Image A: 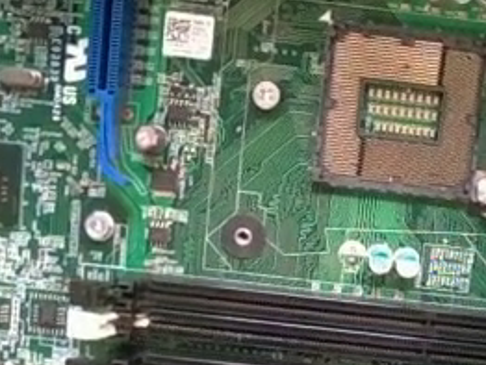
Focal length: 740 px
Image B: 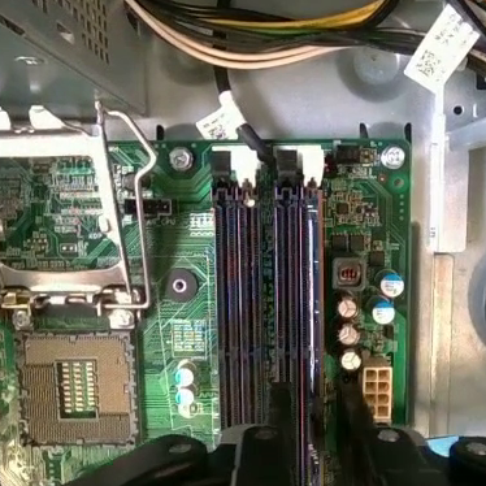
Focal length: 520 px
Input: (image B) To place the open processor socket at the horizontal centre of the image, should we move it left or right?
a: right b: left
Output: a
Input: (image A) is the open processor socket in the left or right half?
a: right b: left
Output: a
